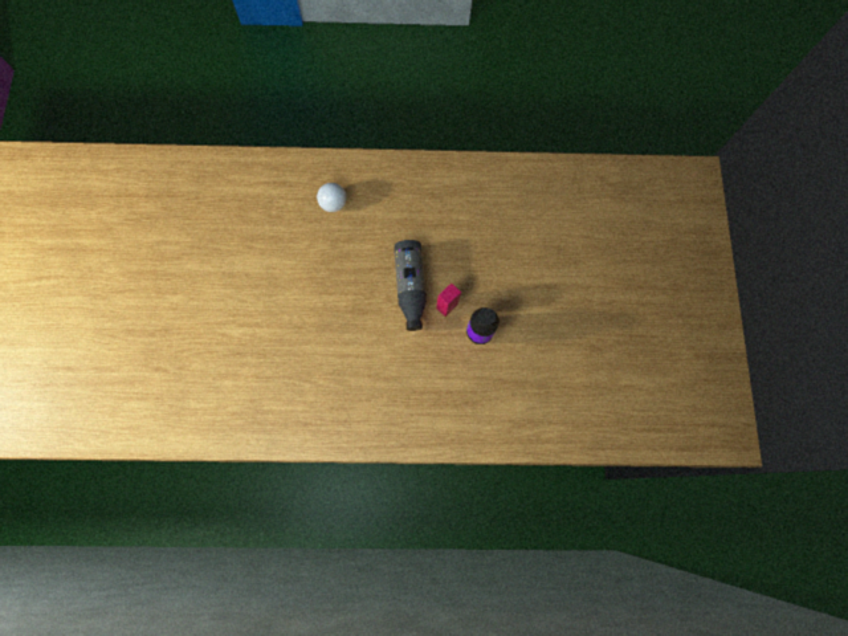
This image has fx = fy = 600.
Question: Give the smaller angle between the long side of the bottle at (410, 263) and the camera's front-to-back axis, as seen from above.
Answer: 9°.

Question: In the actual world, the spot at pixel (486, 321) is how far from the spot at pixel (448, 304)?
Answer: 77 millimeters.

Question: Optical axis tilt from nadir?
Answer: 16°.

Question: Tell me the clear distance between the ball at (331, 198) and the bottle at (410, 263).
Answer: 128 millimeters.

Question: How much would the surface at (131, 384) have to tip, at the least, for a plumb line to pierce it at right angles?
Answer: 0°.

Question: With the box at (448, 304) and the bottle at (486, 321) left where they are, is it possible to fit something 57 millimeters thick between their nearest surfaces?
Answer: No.

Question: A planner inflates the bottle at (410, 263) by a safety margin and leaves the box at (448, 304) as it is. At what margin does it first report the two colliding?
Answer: 19 millimeters.

